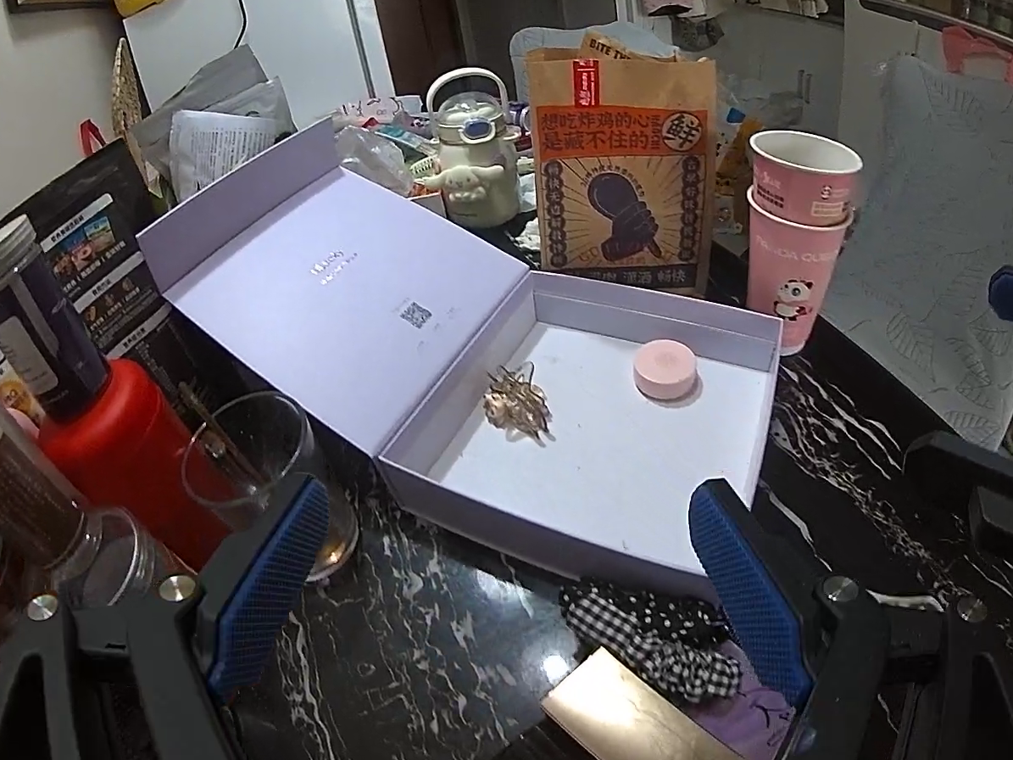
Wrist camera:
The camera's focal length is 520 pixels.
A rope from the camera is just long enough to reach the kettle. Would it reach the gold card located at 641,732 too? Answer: yes
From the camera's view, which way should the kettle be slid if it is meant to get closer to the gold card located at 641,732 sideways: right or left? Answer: right
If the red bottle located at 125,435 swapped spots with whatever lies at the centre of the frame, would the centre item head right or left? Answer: left
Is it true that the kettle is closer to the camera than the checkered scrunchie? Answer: no
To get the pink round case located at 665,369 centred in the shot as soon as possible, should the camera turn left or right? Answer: right
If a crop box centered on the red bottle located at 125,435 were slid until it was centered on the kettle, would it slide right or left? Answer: right
